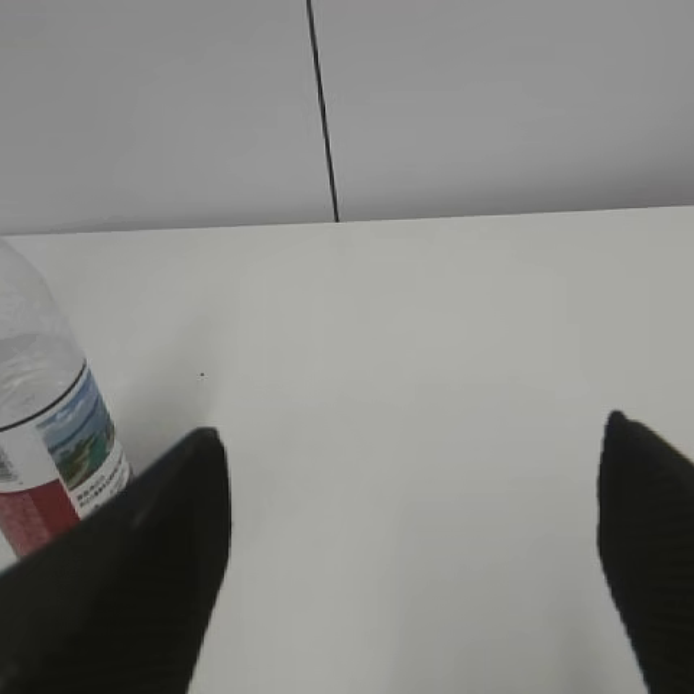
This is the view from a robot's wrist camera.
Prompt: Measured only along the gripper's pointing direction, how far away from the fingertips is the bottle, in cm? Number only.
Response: 15.7

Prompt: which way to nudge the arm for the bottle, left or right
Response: left

